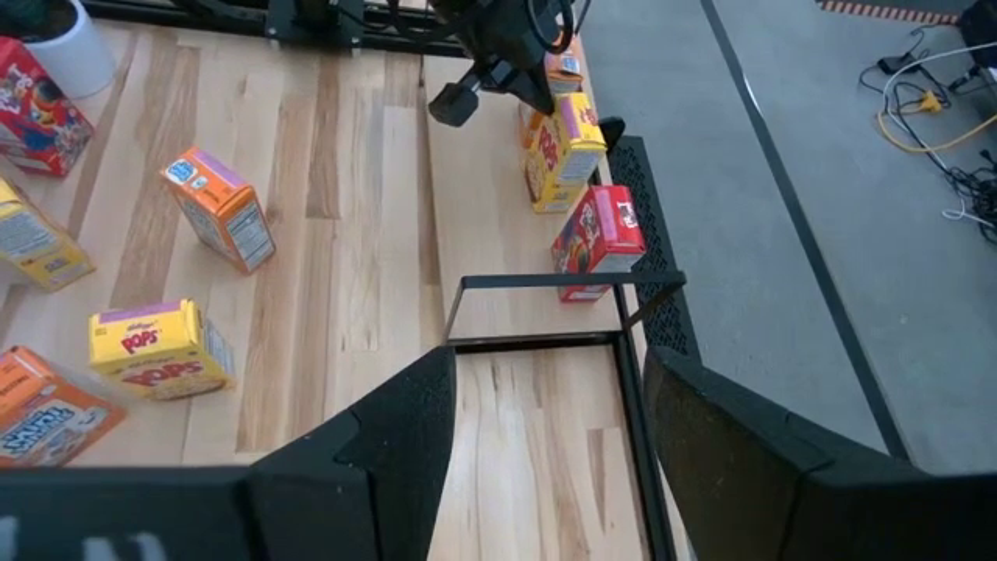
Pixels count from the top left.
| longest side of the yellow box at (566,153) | 13.0 cm. |
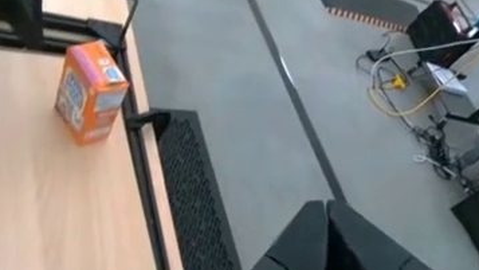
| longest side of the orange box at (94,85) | 13.3 cm. |
